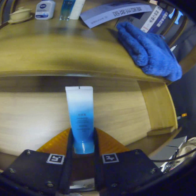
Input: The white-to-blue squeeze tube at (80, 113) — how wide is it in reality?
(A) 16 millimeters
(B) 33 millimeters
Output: (B)
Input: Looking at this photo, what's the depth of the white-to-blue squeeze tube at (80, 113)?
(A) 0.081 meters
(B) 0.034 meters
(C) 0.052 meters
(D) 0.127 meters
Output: (D)
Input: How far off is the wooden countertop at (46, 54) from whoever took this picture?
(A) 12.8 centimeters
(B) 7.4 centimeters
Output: (A)
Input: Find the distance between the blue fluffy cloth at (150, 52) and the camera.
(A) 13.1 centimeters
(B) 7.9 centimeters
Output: (A)
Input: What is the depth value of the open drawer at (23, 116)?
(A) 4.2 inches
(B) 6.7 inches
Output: (B)
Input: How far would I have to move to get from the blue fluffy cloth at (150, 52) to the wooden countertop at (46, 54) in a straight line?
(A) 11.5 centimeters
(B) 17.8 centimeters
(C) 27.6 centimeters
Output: (B)
